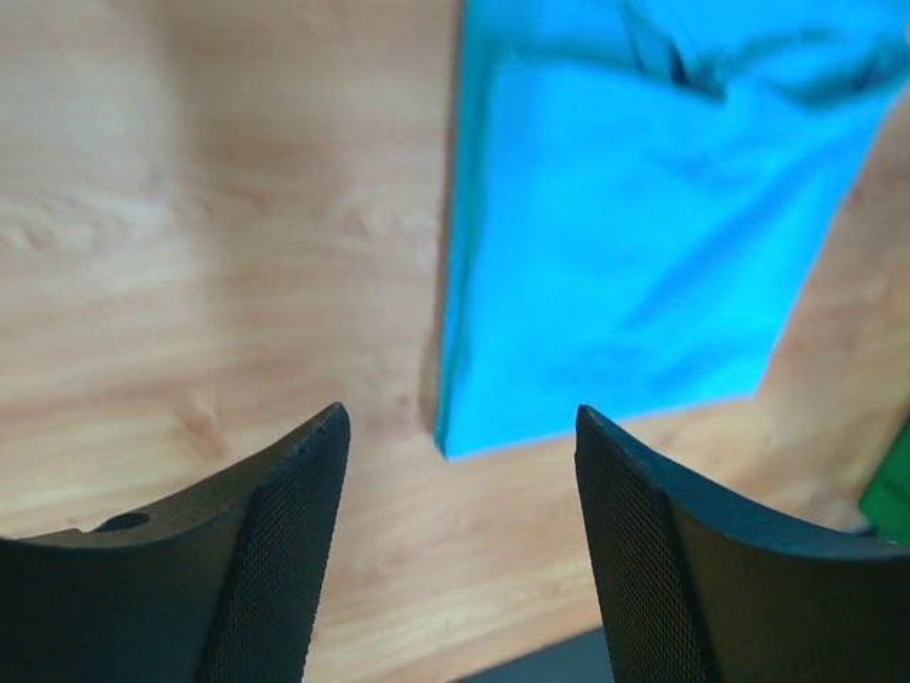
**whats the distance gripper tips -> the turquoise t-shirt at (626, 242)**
14.9 cm, roughly.

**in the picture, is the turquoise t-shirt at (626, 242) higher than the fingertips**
Yes.

